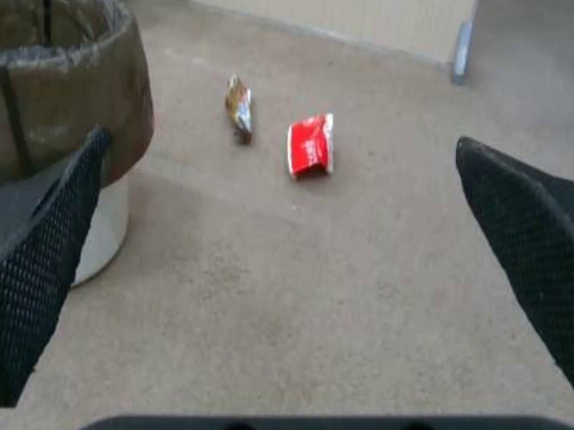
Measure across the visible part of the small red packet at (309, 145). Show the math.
Physical span: about 9.4 cm
Edges: (287, 145), (332, 145)
Span in the image = 332 - 287 = 45 px
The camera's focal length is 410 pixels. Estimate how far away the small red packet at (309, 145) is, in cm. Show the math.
Distance = focal length * physical span / span in the image = 410 * 9.4 / 45 = 85.6 cm
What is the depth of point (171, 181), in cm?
76.1
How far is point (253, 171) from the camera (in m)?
0.805
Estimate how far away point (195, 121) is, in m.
0.926
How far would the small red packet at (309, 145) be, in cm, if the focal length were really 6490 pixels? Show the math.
Distance = focal length * physical span / span in the image = 6490 * 9.4 / 45 = 1355.7 cm
